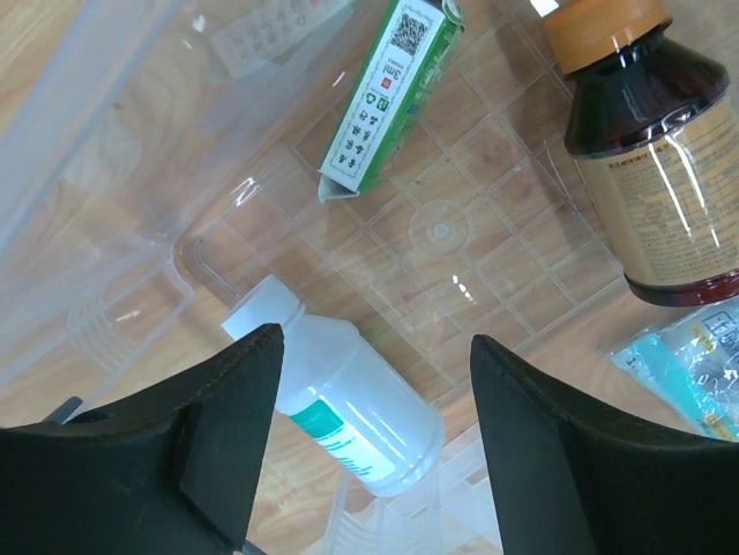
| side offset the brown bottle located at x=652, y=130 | Right: 76mm |
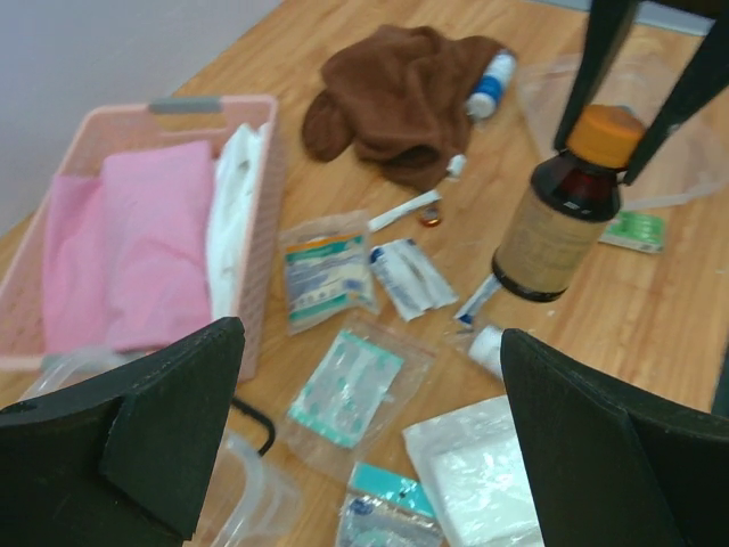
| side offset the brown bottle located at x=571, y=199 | Right: 90mm |
